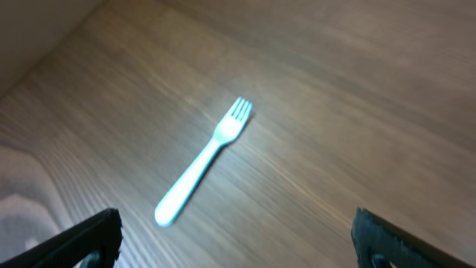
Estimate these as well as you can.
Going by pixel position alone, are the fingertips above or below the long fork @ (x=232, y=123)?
In the 2D image, the fingertips are below the long fork @ (x=232, y=123).
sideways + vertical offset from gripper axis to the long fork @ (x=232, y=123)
Shift 0.6 cm left and 3.9 cm down.
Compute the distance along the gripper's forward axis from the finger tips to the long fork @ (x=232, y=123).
About 18.4 cm along the axis.
